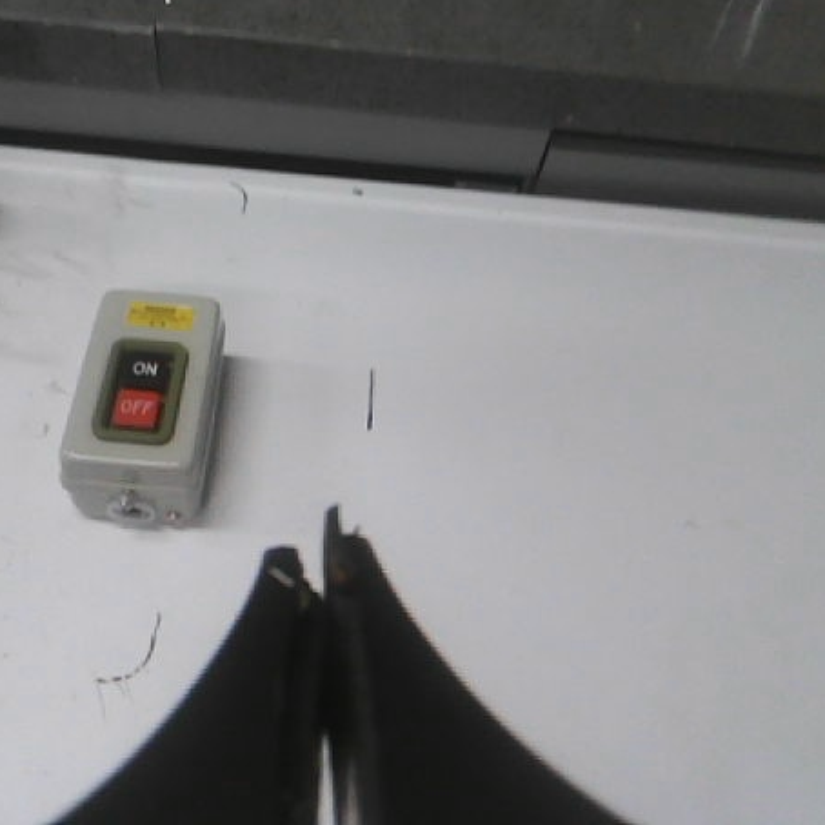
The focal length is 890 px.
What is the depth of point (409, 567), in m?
0.389
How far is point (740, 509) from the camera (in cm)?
41.6
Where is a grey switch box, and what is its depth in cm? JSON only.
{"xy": [140, 424], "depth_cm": 36.3}
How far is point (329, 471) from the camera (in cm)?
41.6
